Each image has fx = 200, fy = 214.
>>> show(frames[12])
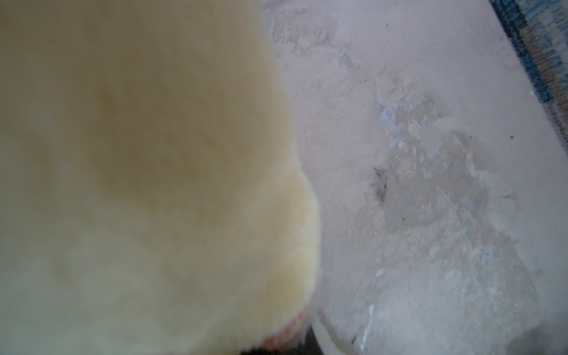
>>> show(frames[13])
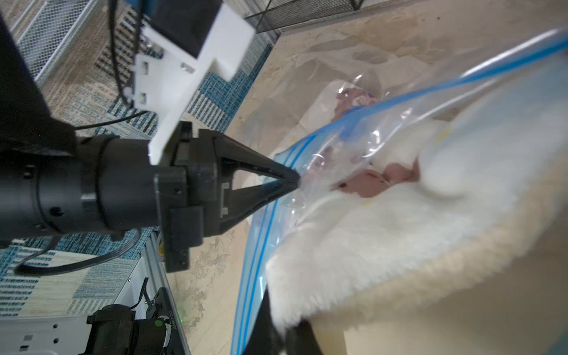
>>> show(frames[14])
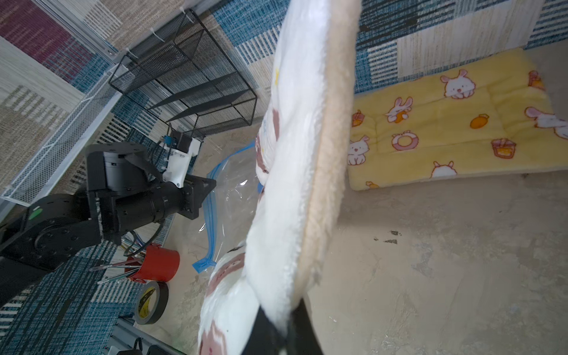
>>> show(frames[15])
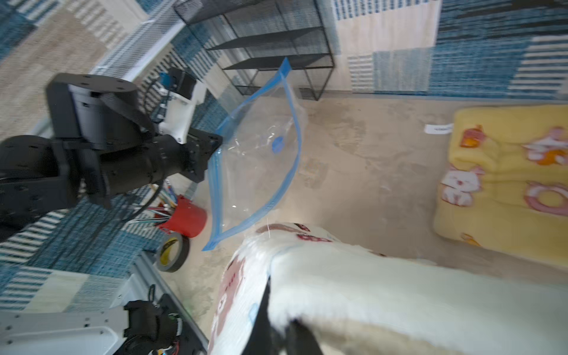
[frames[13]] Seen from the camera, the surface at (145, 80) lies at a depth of 11.6cm.
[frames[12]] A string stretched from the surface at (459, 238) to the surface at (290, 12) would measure 17.4cm.
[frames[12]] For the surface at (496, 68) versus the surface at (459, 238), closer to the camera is the surface at (459, 238).
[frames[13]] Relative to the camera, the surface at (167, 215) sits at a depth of 10.7cm.
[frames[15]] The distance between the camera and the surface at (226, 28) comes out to 68.0cm.
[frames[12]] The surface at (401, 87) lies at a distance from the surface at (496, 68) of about 8.2cm.
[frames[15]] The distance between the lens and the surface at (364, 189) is 46.2cm.
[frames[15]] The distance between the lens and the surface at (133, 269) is 68.9cm.
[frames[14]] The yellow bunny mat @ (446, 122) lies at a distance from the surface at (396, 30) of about 24.4cm.
